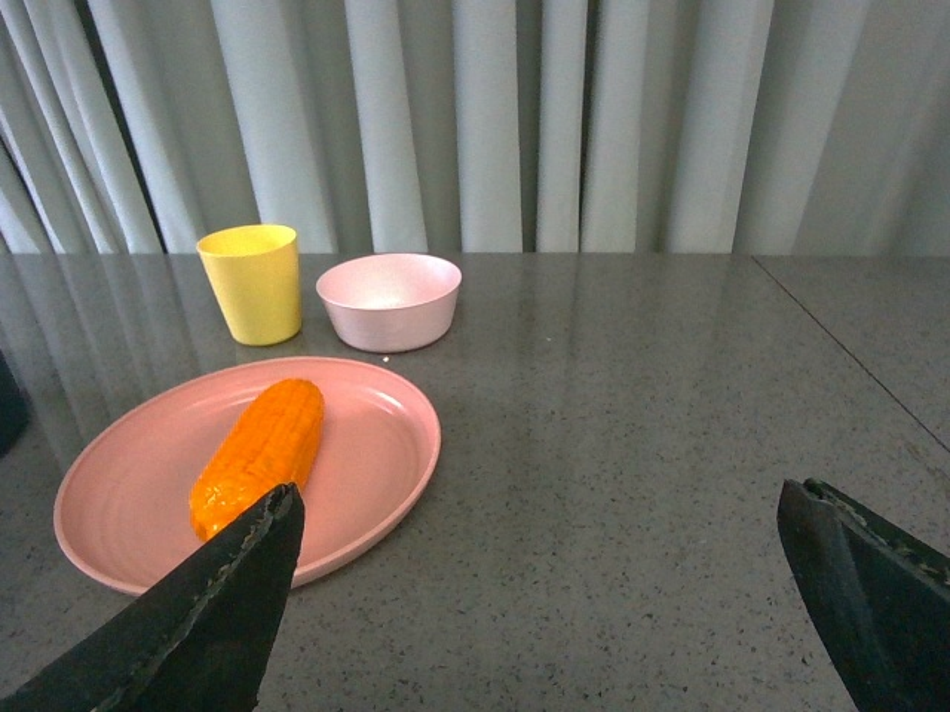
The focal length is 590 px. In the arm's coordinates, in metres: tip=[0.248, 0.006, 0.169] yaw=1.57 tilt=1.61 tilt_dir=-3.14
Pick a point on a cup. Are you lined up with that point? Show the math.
Cup: at (251, 284)
Where the gripper would land if it went straight down: below the image
Offset right in the image ≈ -0.188 m
Offset up in the image ≈ 0.356 m
Image right, in the arm's axes = (cos(yaw), sin(yaw)) = (cos(1.57), sin(1.57)) = (0.001, 1.000)
Image up, in the arm's axes = (-sin(yaw), cos(yaw)) = (-1.000, 0.001)
Move = offset right * image right + offset up * image up = -0.188 * (0.001, 1.000) + 0.356 * (-1.000, 0.001) = (-0.356, -0.188) m
New position = tip + move = (0.248, 0.006) + (-0.356, -0.188) = (-0.108, -0.182) m
Length of the move = sqrt((-0.356)^2 + (-0.188)^2) = 0.403 m
Lined up (within 0.02 m)? 0.403 >= 0.02, so no
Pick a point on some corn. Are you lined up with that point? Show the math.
Corn: at (260, 451)
Where the gripper would land if it went straight down: below the image
Offset right in the image ≈ -0.120 m
Offset up in the image ≈ 0.162 m
Image right, in the arm's axes = (cos(yaw), sin(yaw)) = (cos(1.57), sin(1.57)) = (0.001, 1.000)
Image up, in the arm's axes = (-sin(yaw), cos(yaw)) = (-1.000, 0.001)
Move = offset right * image right + offset up * image up = -0.120 * (0.001, 1.000) + 0.162 * (-1.000, 0.001) = (-0.162, -0.120) m
New position = tip + move = (0.248, 0.006) + (-0.162, -0.120) = (0.086, -0.114) m
Length of the move = sqrt((-0.162)^2 + (-0.120)^2) = 0.202 m
Lined up (within 0.02 m)? 0.202 >= 0.02, so no
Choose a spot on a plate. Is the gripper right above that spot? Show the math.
Plate: at (371, 460)
Where the gripper would land if it went straight down: below the image
Offset right in the image ≈ -0.077 m
Offset up in the image ≈ 0.209 m
Image right, in the arm's axes = (cos(yaw), sin(yaw)) = (cos(1.57), sin(1.57)) = (0.001, 1.000)
Image up, in the arm's axes = (-sin(yaw), cos(yaw)) = (-1.000, 0.001)
Move = offset right * image right + offset up * image up = -0.077 * (0.001, 1.000) + 0.209 * (-1.000, 0.001) = (-0.209, -0.077) m
New position = tip + move = (0.248, 0.006) + (-0.209, -0.077) = (0.039, -0.071) m
Length of the move = sqrt((-0.209)^2 + (-0.077)^2) = 0.223 m
Lined up (within 0.02 m)? 0.223 >= 0.02, so no
